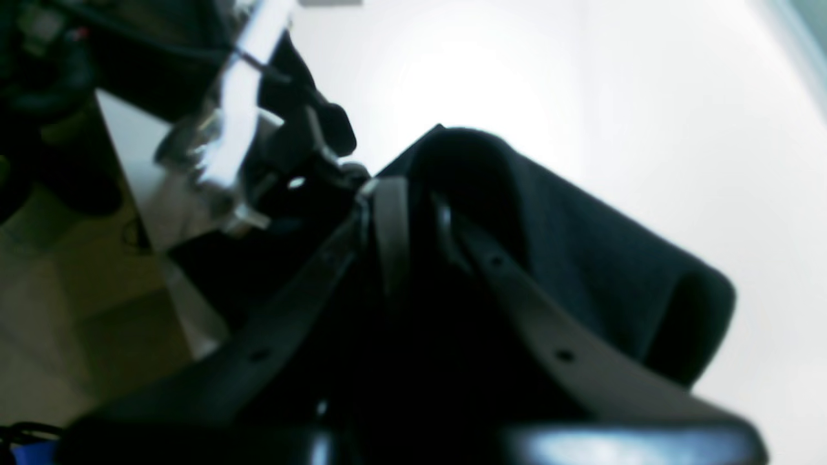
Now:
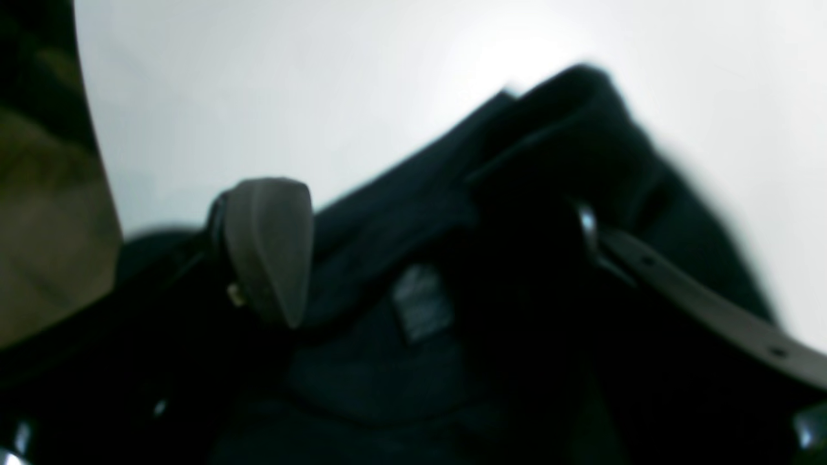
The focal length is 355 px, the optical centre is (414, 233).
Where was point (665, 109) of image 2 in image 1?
[531, 140]
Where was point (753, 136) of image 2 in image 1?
[581, 158]
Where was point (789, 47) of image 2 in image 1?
[601, 105]
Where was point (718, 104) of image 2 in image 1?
[561, 138]
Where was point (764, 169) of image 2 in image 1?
[588, 178]
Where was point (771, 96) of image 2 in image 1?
[591, 135]
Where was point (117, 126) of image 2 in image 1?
[136, 133]
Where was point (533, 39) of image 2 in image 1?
[451, 91]
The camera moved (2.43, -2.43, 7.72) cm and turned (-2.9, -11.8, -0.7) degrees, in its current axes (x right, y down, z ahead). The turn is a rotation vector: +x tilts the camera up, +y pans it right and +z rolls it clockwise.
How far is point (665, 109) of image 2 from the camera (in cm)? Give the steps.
Match in image 1: (531, 140)
Lens distortion: small
With the camera's turn undone = (531, 140) rotated by (2.9, 11.8, 0.7) degrees = (623, 112)
Parallax in x = 623 - 665 = -42 px
Pixels from centre = 623 - 414 = 209 px
Depth = (focal length * move right - pixels from centre * move ahead) / parallax = (355 * 2.43 - 209 * 7.72) / (-42) = (862.65 - 1613.48) / (-42) = -750.83 / (-42) = 17.9 cm
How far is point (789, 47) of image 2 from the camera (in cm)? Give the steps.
Match in image 1: (601, 105)
Lens distortion: too large to triangulate
Estimated depth ~ 17.9 cm
